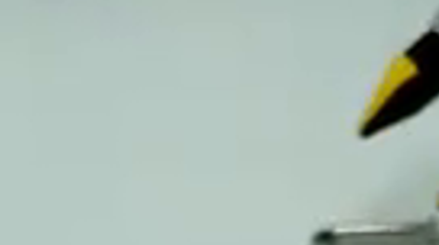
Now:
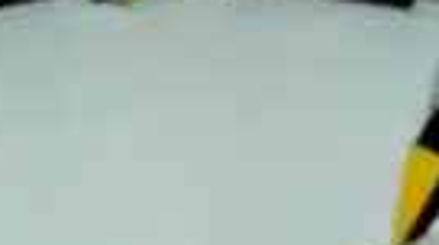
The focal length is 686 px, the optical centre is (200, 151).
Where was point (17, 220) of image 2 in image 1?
[106, 98]
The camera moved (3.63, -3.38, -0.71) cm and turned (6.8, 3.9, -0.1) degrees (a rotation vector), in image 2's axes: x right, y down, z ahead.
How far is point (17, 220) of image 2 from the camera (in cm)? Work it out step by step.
Same point in image 1: (106, 98)
Lens distortion: too large to triangulate
Depth: about 51.9 cm
